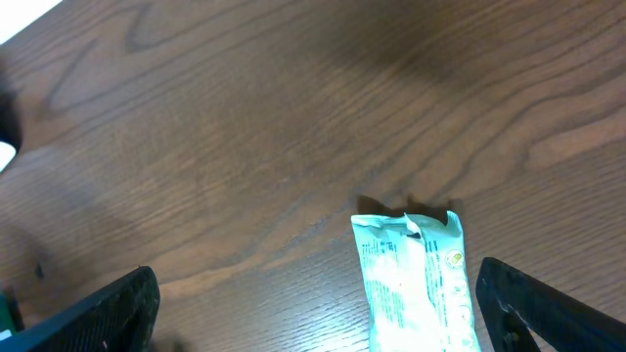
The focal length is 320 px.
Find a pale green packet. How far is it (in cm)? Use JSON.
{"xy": [412, 250], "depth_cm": 21.9}
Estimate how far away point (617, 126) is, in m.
0.21
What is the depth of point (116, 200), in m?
0.32
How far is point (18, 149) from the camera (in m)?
0.36
